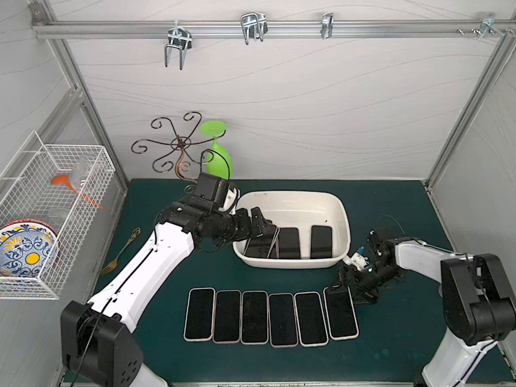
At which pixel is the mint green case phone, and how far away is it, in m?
(254, 318), 0.890 m
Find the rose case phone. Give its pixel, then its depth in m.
(228, 305), 0.920 m
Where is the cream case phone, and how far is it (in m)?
(309, 310), 0.904 m
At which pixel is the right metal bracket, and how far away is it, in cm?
(488, 24), 78.1 cm
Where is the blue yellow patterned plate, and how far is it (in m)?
(19, 248), 0.632 m
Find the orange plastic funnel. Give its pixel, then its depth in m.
(61, 179), 0.785 m
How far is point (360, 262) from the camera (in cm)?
91.0
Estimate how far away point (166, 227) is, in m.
0.55
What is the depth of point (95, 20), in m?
0.82
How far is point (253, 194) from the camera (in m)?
1.11
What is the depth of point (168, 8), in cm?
81.3
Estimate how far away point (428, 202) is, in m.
1.19
